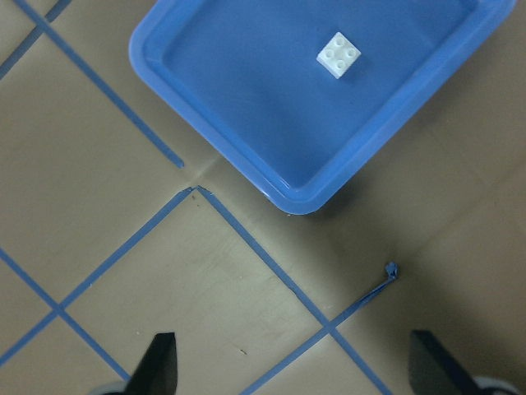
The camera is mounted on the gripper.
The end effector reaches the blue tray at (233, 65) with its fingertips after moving 5.0 cm left, 17.5 cm up and 28.3 cm forward.
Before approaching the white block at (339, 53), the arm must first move 6.3 cm right and 18.1 cm up.
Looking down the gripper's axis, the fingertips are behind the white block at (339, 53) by 26.1 cm.
